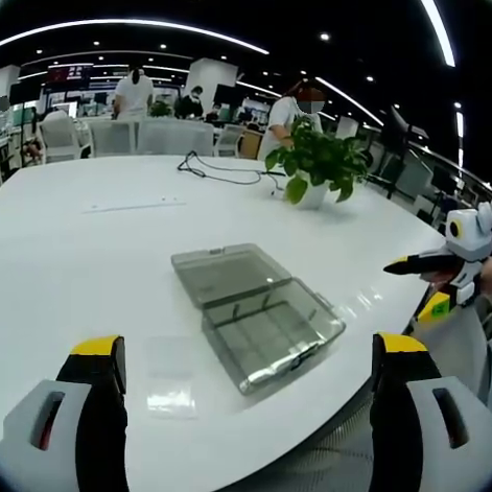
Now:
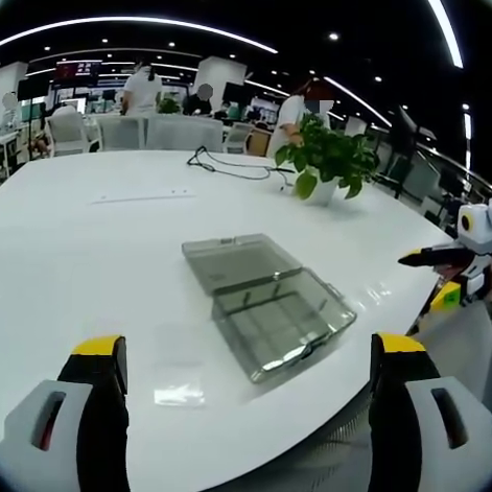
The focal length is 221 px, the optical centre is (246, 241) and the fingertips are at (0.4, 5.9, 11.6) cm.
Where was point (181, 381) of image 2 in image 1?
[173, 392]
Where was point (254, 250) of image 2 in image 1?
[242, 259]
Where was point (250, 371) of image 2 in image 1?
[239, 383]
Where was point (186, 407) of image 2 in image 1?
[179, 418]
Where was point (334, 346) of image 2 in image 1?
[324, 355]
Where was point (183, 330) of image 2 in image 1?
[173, 342]
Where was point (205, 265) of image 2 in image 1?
[194, 277]
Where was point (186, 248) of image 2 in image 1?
[175, 259]
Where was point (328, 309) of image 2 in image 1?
[318, 319]
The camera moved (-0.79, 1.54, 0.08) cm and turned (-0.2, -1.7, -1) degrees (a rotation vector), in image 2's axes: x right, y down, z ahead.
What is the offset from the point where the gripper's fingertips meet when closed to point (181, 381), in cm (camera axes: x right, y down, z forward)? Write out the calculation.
Match in image 1: (173, 392)
Lens distortion: too large to triangulate
Depth ≈ 18.7 cm
Right of the camera ≈ -6.7 cm
Down from the camera ≈ 14.5 cm
Offset = (right, down, depth) - fingertips = (-6.7, 14.5, 18.7) - (0.4, 5.9, 11.6) = (-7.1, 8.6, 7.1) cm
Is that point where the fingertips would close? no
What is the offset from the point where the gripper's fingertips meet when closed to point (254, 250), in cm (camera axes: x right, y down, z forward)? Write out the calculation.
Match in image 1: (242, 259)
Lens distortion: small
With the camera's turn undone = (242, 259) rotated by (0.2, 1.7, 1) degrees = (248, 258)
Shift in y = 258 - 250 = 8 px, too small to triangulate
Depth ≈ 37.7 cm
Right of the camera = (x - centre x) · depth / focal length = (254 - 246) · 37.7 / 221 = 1.4 cm
Down from the camera = (y - centre y) · depth / focal length = (250 - 241) · 37.7 / 221 = 1.5 cm
Offset = (right, down, depth) - fingertips = (1.4, 1.5, 37.7) - (0.4, 5.9, 11.6) = (1.0, -4.4, 26.1) cm
Is that point where the fingertips would close? no
